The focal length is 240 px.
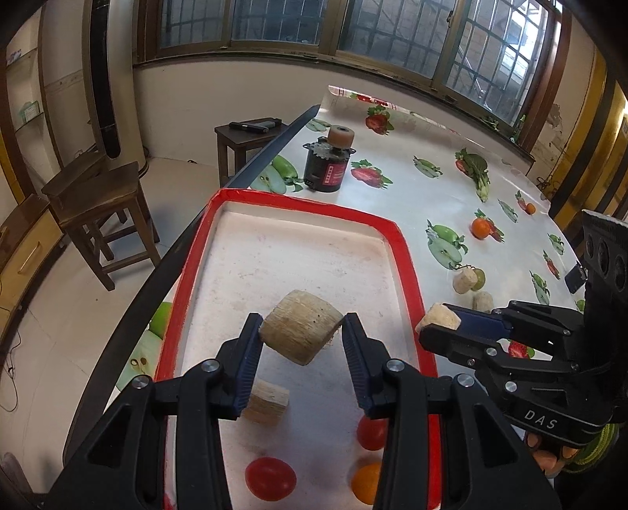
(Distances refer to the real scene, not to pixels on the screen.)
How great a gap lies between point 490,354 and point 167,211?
1578mm

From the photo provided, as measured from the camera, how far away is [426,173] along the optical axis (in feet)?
1.530

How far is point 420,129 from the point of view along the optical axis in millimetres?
529

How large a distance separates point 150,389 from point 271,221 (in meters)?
0.216

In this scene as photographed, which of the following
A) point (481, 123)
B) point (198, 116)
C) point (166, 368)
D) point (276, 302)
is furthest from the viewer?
point (198, 116)

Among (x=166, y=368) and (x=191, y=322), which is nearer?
(x=166, y=368)

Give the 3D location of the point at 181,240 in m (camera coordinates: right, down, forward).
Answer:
(-0.140, -0.015, 0.228)

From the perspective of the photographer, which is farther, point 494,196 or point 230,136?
point 230,136

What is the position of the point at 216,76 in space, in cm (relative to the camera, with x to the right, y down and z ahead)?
(-58.0, -110.3, 110.5)

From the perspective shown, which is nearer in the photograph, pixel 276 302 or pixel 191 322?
pixel 191 322

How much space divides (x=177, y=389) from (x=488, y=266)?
411mm

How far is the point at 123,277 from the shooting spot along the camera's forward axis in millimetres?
926

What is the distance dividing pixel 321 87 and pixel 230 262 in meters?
1.290

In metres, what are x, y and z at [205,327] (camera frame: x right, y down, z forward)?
(-0.085, 0.058, 0.172)

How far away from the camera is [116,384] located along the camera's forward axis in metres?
0.116

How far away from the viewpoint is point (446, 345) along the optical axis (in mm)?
124

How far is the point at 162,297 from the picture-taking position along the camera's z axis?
0.180 meters

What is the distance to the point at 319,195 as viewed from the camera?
0.333m

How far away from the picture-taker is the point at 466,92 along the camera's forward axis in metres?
1.026

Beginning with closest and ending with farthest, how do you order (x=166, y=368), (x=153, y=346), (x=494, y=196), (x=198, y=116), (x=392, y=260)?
(x=166, y=368) < (x=153, y=346) < (x=392, y=260) < (x=494, y=196) < (x=198, y=116)

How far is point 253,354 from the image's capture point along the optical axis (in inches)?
3.71

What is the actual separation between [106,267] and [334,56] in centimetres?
161.9

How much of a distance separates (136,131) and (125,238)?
85.1 centimetres
